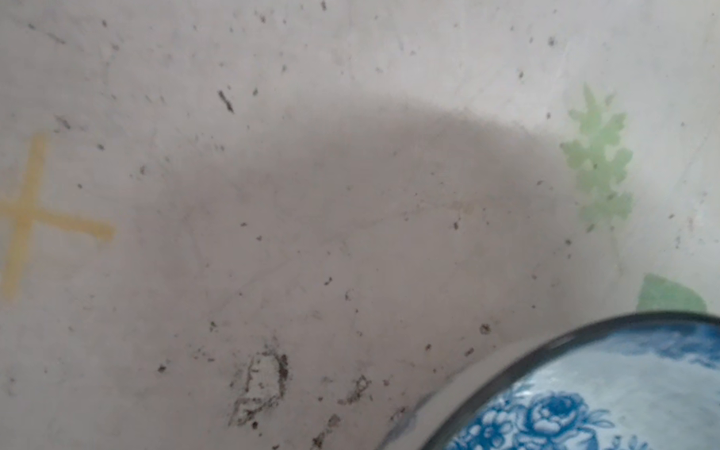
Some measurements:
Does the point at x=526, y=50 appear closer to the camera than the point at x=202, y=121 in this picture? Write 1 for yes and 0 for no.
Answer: 0
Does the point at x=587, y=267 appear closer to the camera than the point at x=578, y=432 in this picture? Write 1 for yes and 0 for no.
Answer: 0
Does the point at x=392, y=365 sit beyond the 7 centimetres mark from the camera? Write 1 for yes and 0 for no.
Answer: 1
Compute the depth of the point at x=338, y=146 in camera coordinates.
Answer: 12.9 centimetres
